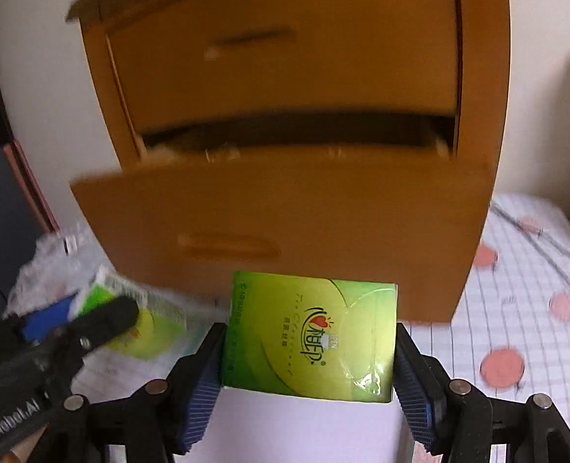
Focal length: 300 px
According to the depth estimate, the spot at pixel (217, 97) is 0.289m from the camera.
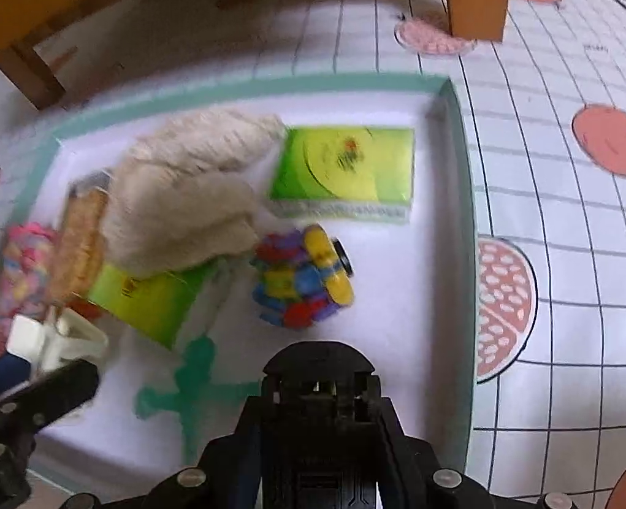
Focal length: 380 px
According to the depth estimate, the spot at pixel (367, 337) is 0.163m from the camera.
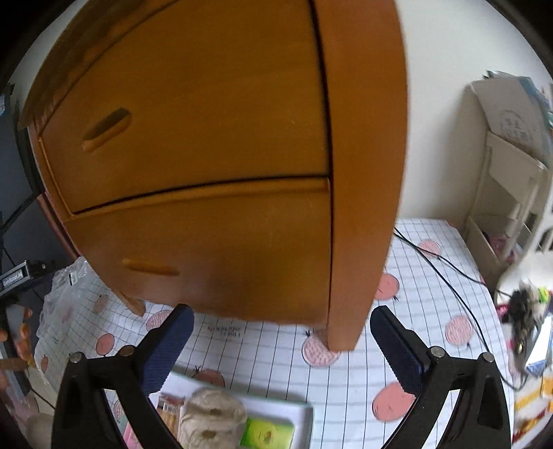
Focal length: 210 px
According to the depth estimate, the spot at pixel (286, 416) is 0.222m from the camera.
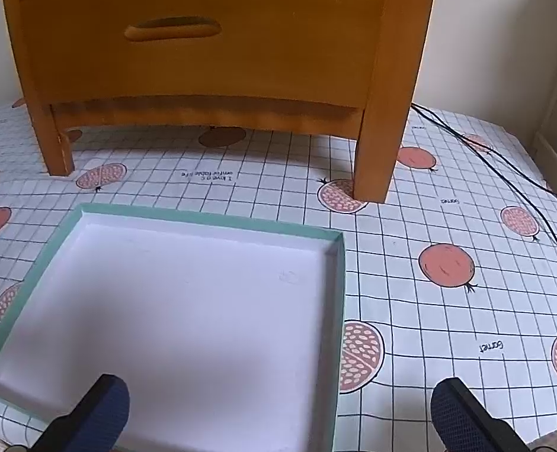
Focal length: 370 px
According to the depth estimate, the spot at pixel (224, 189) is 0.443m from the camera.
